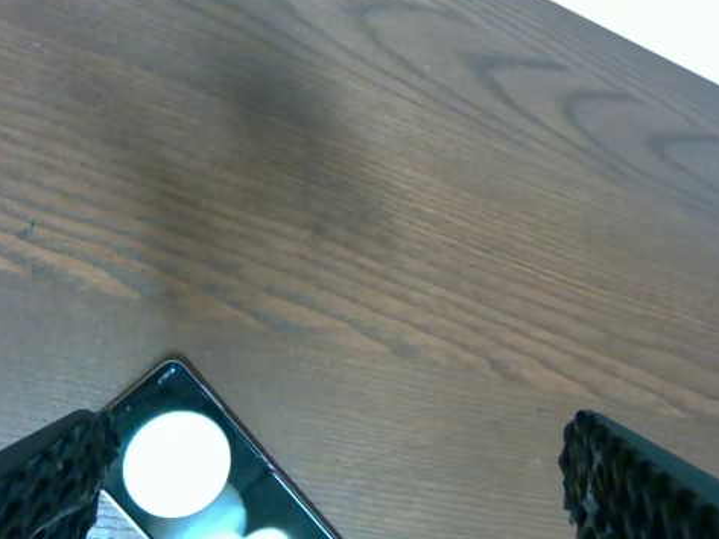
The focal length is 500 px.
- How far sideways, vertically and forward or back is the phone at (x=199, y=486) from the tool tip? No need to be exact. Tell me briefly.
- That's 0.08 m to the left, 0.16 m down and 0.12 m forward.
